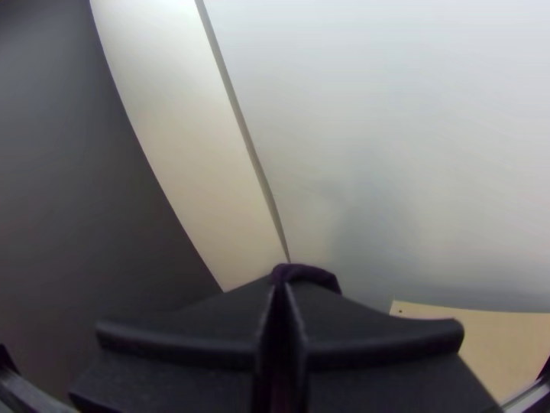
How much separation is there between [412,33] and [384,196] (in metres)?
0.357

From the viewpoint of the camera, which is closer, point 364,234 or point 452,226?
point 452,226

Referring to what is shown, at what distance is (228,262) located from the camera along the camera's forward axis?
44.30 inches

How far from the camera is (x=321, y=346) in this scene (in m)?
0.038

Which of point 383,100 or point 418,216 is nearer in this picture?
point 383,100

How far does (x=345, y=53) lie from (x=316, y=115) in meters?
0.152

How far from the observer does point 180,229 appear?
45.40 inches

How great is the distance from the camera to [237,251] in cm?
101.9

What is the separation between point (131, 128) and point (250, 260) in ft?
2.359

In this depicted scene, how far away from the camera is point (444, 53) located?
0.325m

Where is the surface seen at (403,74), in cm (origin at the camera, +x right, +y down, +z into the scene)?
(23.0, -23.9, 39.1)

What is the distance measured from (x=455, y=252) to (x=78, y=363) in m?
1.345

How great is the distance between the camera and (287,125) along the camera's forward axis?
23.11 inches

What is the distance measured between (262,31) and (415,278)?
2.362ft

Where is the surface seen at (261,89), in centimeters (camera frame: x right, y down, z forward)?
(-3.1, -26.9, 56.2)

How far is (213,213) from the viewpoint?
960 mm

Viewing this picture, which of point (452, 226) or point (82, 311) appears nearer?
point (452, 226)

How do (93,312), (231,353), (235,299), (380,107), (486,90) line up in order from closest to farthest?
(231,353), (235,299), (486,90), (380,107), (93,312)

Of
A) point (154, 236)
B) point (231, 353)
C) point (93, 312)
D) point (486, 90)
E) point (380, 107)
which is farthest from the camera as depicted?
point (154, 236)

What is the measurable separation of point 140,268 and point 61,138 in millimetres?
611

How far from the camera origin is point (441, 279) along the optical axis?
23.06 inches

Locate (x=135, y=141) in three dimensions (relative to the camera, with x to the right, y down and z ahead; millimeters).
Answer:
(-561, -265, 933)

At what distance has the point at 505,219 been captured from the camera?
1.344ft
